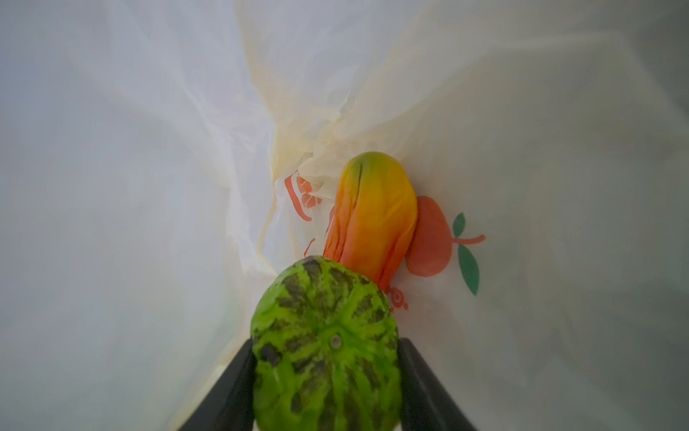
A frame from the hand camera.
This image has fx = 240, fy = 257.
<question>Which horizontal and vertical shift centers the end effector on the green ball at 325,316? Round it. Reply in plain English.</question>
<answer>0 cm to the left and 2 cm up, then it's aligned.</answer>
